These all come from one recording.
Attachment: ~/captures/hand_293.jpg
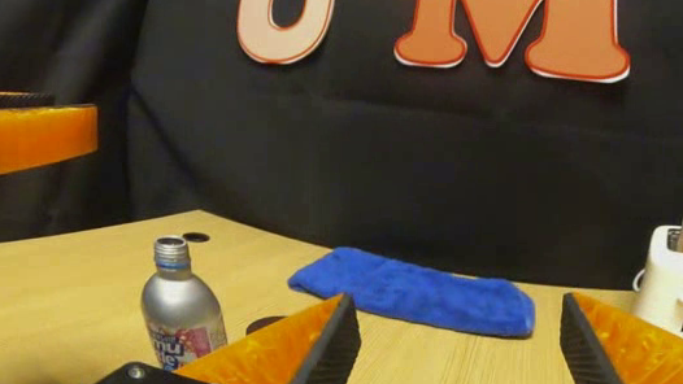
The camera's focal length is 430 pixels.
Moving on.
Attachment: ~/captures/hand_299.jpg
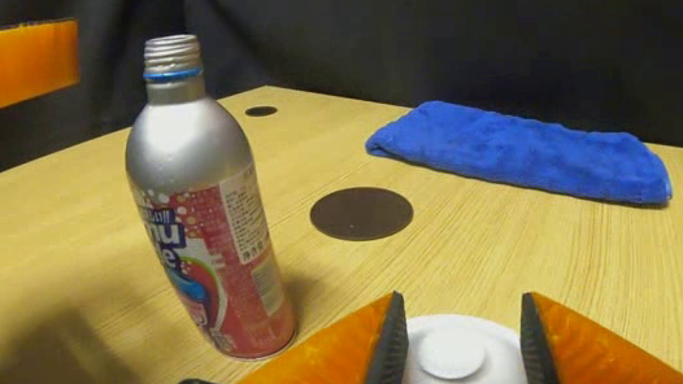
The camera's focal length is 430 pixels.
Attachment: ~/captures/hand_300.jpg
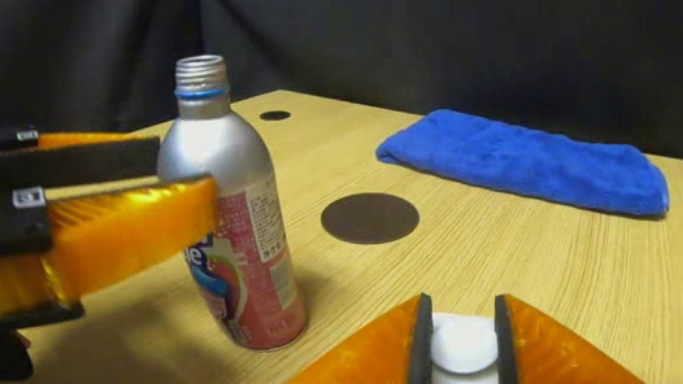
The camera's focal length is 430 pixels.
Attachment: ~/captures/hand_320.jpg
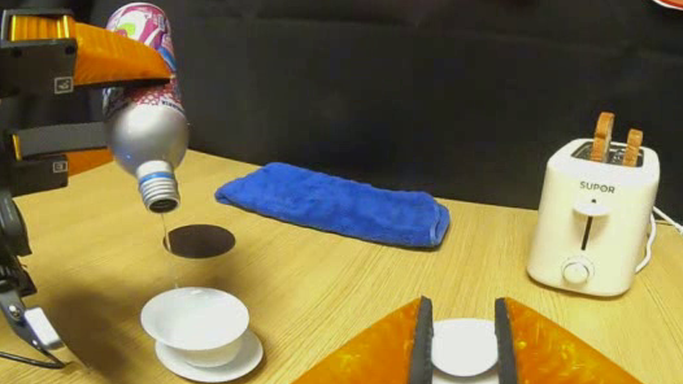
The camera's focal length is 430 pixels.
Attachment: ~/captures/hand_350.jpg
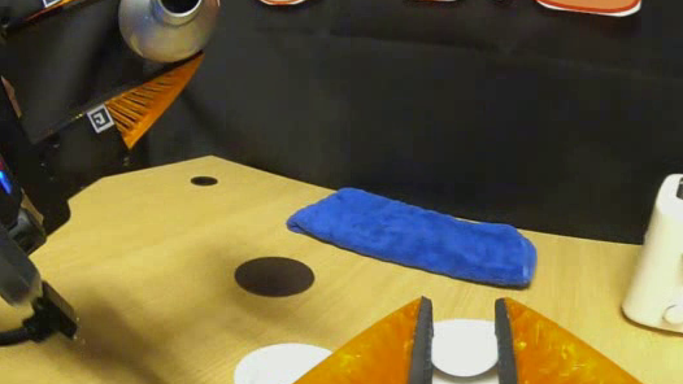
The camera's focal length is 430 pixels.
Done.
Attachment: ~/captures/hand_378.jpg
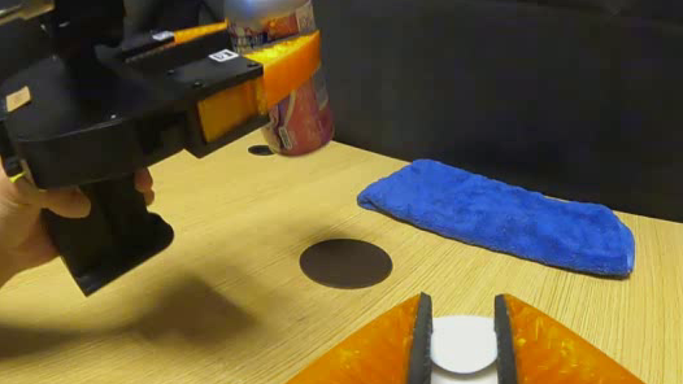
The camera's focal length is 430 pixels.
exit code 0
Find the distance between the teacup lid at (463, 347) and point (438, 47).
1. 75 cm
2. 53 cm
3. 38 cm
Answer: 2
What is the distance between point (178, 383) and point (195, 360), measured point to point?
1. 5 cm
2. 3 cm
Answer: 2
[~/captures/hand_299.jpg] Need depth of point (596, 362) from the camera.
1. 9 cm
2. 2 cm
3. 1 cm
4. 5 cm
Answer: 1
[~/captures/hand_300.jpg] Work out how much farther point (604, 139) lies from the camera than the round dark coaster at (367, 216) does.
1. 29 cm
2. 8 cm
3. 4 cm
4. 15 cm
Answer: 2
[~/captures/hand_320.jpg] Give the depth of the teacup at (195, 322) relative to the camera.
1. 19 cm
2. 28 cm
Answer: 2
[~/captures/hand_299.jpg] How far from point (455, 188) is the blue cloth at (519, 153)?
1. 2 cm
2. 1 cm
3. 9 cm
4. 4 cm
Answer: 3
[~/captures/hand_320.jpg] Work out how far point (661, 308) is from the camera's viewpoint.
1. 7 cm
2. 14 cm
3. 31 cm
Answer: 3
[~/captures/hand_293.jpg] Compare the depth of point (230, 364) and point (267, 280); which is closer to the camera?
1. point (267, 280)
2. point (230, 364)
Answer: 2
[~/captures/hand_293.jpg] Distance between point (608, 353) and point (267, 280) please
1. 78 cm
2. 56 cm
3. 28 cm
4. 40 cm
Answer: 2
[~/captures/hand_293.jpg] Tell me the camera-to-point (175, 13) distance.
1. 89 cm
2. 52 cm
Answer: 1
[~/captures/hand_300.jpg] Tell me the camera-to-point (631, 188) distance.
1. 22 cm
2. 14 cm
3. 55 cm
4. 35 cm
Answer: 4
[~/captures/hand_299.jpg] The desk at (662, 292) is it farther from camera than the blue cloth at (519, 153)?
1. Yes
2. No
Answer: 2
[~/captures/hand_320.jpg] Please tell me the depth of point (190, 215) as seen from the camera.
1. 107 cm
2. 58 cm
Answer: 2
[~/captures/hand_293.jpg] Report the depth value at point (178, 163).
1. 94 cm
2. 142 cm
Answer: 1
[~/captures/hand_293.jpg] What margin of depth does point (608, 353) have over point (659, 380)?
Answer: 2 cm
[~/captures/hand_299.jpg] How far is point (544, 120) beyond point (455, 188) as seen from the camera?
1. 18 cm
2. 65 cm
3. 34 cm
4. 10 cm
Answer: 4
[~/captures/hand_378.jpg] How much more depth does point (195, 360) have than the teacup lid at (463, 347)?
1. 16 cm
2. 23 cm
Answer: 1
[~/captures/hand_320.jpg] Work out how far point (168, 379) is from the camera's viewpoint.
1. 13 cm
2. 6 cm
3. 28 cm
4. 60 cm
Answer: 3
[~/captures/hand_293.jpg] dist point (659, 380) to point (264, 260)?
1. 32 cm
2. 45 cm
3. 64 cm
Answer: 3
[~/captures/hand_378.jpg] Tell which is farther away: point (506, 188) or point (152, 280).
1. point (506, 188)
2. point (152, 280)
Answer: 1
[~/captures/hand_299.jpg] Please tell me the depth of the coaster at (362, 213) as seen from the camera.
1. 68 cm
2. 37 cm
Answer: 2
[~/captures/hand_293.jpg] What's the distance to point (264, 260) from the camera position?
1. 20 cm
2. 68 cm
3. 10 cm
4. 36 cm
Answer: 2
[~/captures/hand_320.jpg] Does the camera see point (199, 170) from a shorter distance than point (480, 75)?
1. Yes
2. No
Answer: 2
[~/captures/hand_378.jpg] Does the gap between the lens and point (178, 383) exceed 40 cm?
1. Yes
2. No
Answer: 2
